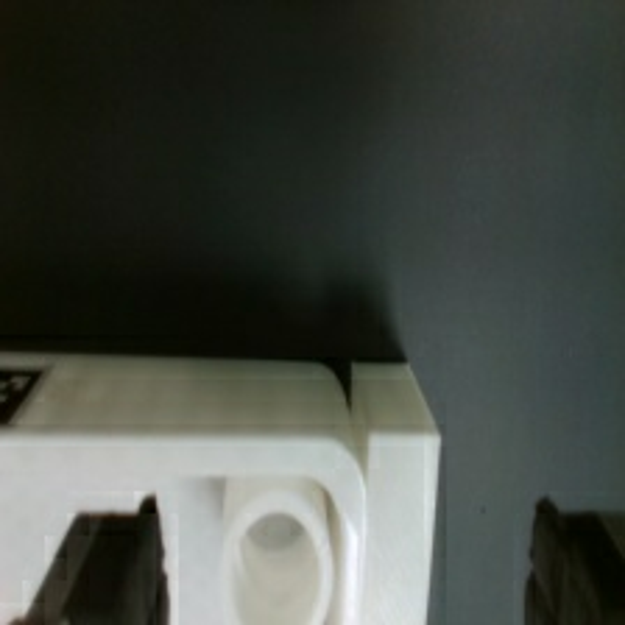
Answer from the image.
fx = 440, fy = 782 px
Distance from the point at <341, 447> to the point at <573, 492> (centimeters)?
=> 10.7
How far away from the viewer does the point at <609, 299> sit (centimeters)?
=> 15.8
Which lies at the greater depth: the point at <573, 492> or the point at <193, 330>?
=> point at <573, 492>
